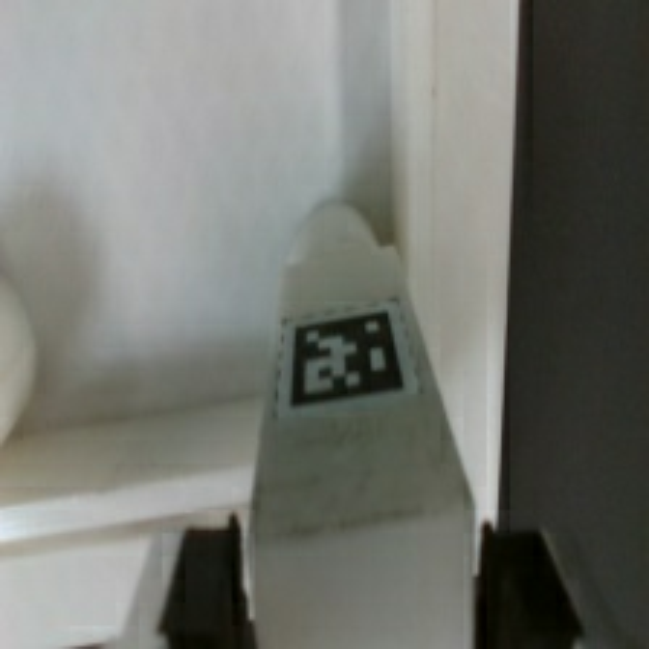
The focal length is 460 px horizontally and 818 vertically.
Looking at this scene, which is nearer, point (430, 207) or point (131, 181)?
point (430, 207)

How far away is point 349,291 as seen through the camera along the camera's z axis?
0.344ft

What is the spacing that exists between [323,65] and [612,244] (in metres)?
0.102

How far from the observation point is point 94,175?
0.454 feet

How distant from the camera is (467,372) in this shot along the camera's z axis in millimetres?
128

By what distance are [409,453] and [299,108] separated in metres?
0.085

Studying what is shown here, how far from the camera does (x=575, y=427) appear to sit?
16.7cm

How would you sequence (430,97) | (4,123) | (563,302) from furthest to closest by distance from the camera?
(563,302), (4,123), (430,97)

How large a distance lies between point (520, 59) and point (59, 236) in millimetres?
144

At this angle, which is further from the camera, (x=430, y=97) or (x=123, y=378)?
(x=123, y=378)

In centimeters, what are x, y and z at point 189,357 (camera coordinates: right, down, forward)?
(-4.6, 0.7, 15.1)

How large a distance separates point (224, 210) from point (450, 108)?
0.229 feet

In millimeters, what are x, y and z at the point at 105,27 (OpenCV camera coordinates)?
(-64, -47, 131)

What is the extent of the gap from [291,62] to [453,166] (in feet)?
0.167

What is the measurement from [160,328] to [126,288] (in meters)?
0.013

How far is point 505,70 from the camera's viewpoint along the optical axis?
0.369 ft

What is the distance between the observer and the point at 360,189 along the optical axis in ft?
0.470

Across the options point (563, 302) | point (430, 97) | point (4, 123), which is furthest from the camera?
point (563, 302)

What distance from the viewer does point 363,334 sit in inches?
3.65

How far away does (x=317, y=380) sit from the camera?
0.278ft

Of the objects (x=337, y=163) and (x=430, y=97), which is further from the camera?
(x=337, y=163)

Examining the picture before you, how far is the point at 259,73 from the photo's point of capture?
0.135 metres

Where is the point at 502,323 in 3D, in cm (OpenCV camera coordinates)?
(4.8, 0.1, 12.6)
